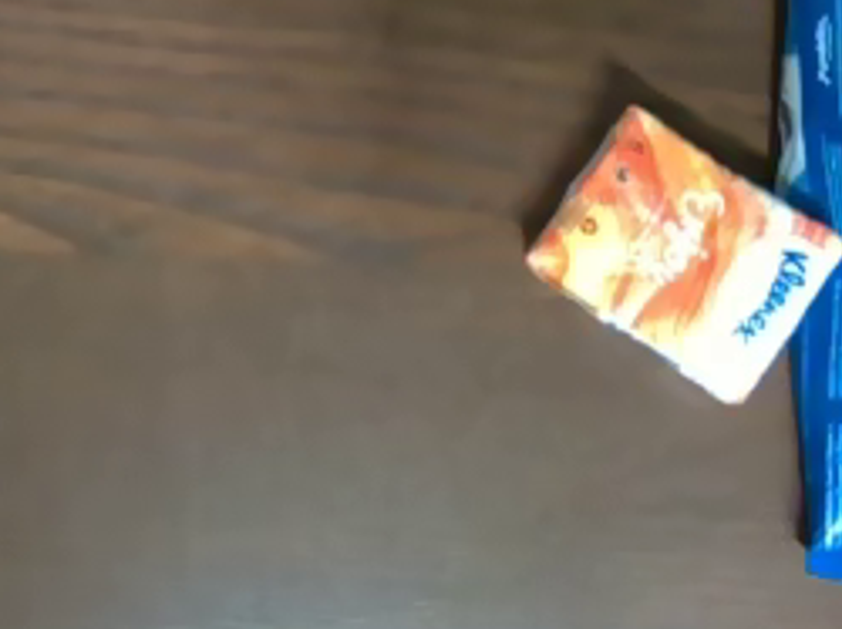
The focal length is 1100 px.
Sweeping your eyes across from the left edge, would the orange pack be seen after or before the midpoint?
after
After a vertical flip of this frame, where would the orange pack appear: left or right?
right
